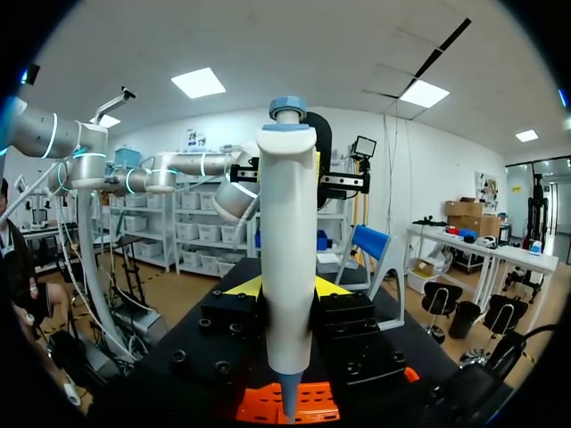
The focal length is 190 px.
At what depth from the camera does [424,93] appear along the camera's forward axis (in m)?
1.689

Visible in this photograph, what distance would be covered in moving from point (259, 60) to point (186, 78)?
0.939 m

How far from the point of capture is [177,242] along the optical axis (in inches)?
98.24

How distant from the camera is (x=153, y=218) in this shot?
9.153ft

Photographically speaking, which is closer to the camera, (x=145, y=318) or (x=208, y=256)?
(x=145, y=318)

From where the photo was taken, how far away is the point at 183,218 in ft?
8.992

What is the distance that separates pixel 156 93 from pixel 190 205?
1815mm

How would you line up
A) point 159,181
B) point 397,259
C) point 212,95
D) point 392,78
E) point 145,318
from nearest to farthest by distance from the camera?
point 397,259 → point 159,181 → point 145,318 → point 392,78 → point 212,95

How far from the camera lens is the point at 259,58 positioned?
1.552 metres

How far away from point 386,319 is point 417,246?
2904 mm

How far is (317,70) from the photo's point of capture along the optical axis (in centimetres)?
177.9

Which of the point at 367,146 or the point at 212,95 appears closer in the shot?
the point at 367,146

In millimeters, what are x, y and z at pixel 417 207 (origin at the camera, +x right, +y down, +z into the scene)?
(2160, -18, 2662)

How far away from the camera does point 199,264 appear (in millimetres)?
2383

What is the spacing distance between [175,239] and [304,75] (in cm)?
277.4

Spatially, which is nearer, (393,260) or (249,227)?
(393,260)

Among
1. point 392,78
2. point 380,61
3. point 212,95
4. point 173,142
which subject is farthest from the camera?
point 173,142

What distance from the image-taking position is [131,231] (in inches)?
92.73

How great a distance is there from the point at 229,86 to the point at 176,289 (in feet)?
8.935

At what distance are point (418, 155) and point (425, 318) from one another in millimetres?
2609

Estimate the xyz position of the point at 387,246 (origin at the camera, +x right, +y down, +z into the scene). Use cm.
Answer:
(22.9, 8.9, 39.1)

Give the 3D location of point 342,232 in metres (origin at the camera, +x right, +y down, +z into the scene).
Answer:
(0.749, 0.339, 2.597)

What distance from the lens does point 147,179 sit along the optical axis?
0.643 m
